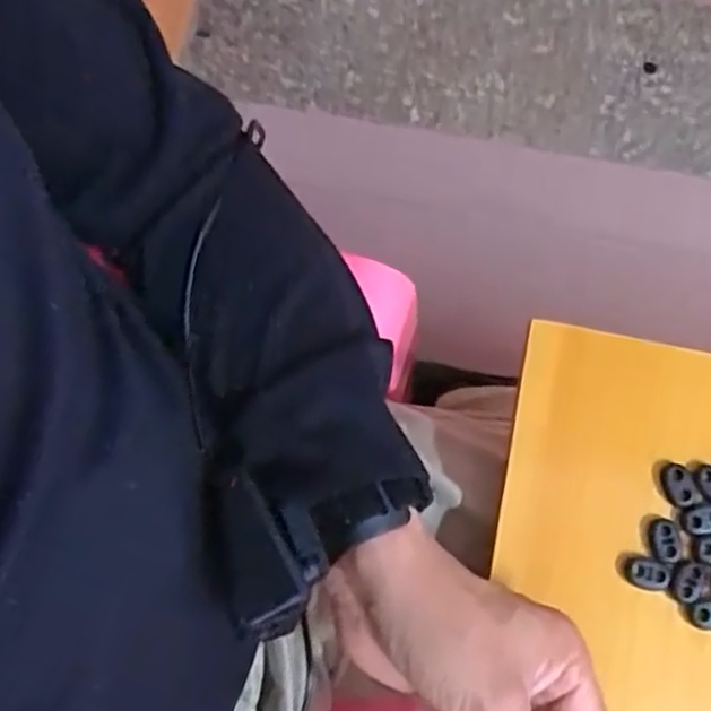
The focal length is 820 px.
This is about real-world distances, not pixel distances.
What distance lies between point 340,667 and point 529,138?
2.326 feet

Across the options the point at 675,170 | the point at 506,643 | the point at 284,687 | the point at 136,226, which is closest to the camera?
the point at 506,643

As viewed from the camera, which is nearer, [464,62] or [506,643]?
[506,643]

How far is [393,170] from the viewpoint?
104.0 cm

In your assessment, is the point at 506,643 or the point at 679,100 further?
the point at 679,100

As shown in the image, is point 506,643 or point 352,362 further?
point 352,362

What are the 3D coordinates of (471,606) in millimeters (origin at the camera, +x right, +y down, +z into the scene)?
(46, 99, 324)

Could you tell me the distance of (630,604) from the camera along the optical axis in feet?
1.295

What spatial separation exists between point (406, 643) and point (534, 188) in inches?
31.08

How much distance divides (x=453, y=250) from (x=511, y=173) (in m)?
0.127

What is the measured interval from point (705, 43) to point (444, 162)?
359mm

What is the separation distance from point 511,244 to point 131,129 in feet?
2.521

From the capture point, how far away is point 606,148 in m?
1.008

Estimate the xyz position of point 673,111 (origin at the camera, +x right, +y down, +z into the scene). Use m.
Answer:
(0.392, -0.302, 1.003)

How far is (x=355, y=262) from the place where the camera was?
0.434m

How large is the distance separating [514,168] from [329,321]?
2.256 feet

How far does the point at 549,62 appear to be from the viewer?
991 mm

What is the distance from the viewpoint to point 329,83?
101.3cm

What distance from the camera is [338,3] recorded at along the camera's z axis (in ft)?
3.352

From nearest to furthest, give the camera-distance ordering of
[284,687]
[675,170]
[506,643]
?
[506,643]
[284,687]
[675,170]

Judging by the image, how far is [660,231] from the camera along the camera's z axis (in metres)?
1.008

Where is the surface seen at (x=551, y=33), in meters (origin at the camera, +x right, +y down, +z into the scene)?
(0.241, -0.397, 1.008)

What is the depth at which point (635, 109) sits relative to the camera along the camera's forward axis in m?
1.007
